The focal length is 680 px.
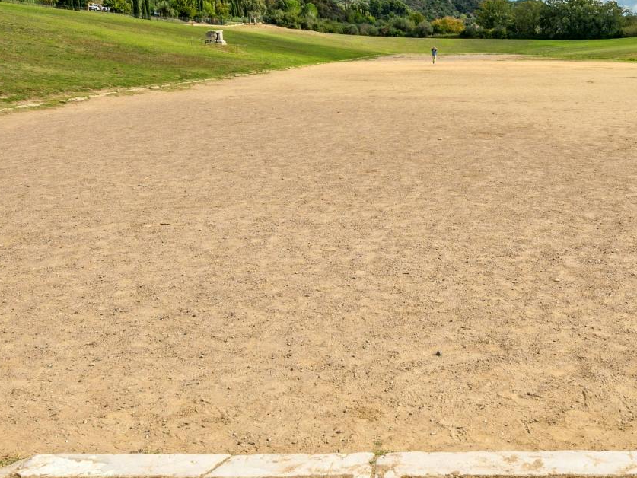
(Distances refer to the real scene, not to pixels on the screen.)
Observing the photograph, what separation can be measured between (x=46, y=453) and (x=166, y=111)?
1460 centimetres

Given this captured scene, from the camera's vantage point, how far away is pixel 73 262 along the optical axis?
5.82m

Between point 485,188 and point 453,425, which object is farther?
point 485,188

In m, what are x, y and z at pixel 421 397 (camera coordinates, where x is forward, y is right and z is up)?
(3.28, 0.51, -0.77)

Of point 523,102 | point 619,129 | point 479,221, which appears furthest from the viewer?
point 523,102

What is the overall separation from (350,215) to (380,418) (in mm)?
3759

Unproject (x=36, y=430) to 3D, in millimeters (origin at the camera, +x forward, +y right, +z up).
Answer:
(3386, -1184, -837)

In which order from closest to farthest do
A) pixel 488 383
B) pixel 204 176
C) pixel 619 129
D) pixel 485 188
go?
1. pixel 488 383
2. pixel 485 188
3. pixel 204 176
4. pixel 619 129

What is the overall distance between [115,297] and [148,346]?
915mm

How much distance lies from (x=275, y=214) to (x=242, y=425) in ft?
12.8

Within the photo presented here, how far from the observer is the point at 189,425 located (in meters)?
3.29

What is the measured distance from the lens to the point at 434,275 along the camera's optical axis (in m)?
4.94

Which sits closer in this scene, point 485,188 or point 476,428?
point 476,428

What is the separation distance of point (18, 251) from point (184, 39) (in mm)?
42700

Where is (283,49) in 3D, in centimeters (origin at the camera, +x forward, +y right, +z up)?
(5339, -222, 1454)

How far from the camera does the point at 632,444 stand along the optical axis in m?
2.68

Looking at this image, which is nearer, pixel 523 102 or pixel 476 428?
pixel 476 428

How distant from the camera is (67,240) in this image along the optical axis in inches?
255

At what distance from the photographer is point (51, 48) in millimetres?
29745

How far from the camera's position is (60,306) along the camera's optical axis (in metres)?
4.92

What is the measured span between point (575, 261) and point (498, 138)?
684 cm

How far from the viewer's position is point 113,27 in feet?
151

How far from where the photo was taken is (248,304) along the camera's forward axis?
4690mm
